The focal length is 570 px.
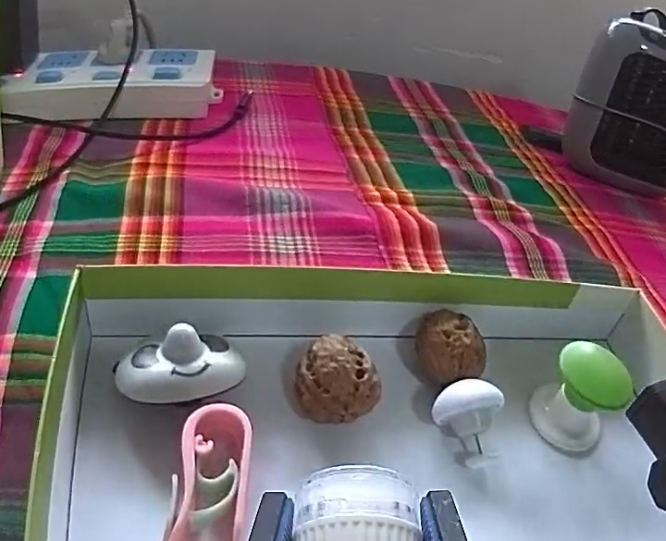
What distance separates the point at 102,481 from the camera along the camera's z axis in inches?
6.36

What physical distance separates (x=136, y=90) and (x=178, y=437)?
0.822ft

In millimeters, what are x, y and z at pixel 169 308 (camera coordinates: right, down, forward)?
(-60, 13, 204)

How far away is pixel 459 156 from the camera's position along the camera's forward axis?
38.8 centimetres

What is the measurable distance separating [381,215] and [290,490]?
163 millimetres

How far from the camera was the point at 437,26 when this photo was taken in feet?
1.804

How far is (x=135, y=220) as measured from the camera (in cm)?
26.7

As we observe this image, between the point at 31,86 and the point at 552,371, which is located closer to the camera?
the point at 552,371

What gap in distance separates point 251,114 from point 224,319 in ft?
0.700

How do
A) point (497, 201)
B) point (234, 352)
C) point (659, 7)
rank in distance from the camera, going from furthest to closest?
point (659, 7), point (497, 201), point (234, 352)

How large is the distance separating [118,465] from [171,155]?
19.8cm

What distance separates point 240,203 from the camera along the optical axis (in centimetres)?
28.7

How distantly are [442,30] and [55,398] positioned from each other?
53.1 centimetres

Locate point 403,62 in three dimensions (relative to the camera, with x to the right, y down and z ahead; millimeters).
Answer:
(71, -221, 570)

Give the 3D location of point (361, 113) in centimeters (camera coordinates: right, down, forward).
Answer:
(2.0, -11.8, 41.4)

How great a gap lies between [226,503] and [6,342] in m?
0.115

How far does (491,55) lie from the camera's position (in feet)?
1.896

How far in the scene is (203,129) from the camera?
1.164ft

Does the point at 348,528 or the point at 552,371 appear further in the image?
the point at 552,371

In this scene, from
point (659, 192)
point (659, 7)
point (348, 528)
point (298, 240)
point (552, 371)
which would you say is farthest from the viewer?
point (659, 7)

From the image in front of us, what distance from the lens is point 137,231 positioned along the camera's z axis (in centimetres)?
26.0

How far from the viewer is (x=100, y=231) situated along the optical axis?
257mm
